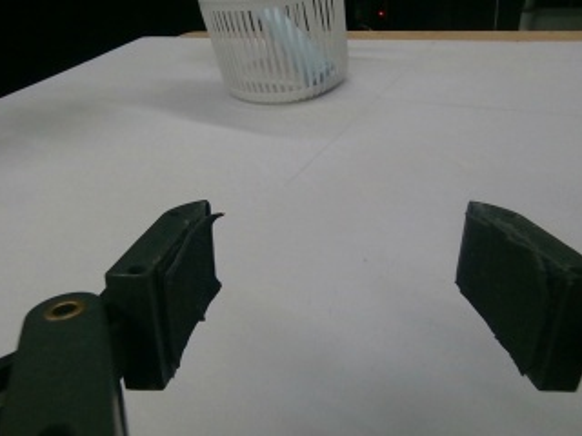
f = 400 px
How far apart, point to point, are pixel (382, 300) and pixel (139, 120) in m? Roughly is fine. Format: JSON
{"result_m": 0.32}
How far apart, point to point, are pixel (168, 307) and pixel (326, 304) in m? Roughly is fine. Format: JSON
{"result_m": 0.11}
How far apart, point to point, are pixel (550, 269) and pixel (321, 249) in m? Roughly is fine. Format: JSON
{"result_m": 0.14}
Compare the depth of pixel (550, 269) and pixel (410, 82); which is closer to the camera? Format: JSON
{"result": "pixel (550, 269)"}
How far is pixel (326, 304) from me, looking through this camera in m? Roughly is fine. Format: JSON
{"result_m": 0.18}
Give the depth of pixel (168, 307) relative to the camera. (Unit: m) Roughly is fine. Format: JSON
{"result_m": 0.07}
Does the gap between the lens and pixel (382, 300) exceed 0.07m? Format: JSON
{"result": true}
